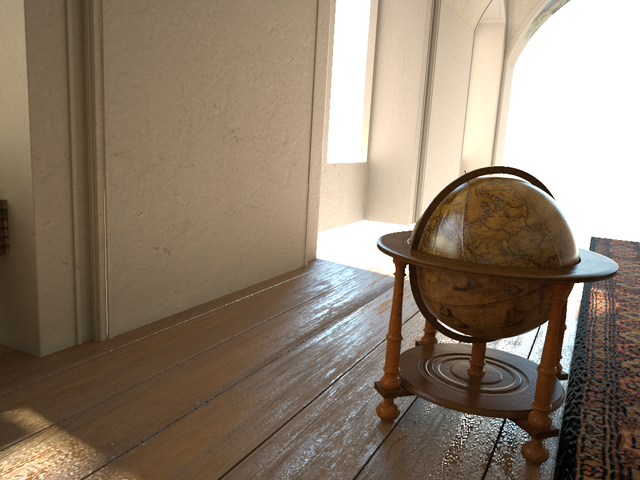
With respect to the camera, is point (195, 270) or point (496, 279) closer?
point (496, 279)

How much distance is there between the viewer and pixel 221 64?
4.82 meters

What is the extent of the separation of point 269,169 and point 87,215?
226cm

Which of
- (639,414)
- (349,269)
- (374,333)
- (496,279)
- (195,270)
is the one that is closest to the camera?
(496,279)

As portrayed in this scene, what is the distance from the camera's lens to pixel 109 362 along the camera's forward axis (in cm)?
367

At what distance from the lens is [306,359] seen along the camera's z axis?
3910 millimetres

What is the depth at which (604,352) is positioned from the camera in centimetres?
432

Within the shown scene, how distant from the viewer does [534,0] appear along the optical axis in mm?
15920

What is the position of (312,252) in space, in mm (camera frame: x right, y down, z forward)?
(-92, 22, 7128)

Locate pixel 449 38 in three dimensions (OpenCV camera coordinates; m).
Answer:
(2.57, -4.24, 11.05)

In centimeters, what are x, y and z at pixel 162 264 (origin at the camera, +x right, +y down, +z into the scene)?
(-128, 11, 450)

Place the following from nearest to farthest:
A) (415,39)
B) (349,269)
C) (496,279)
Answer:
1. (496,279)
2. (349,269)
3. (415,39)

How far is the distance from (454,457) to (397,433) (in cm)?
33

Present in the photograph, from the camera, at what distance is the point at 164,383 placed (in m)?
3.42

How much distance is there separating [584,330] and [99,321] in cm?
399

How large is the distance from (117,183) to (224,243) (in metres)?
1.44

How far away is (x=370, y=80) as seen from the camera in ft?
34.2

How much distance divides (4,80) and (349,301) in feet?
11.0

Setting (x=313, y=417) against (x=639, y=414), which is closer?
(x=313, y=417)

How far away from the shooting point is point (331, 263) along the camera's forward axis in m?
7.01

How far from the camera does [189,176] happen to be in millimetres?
4648

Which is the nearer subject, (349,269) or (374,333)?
(374,333)

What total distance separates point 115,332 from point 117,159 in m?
1.28
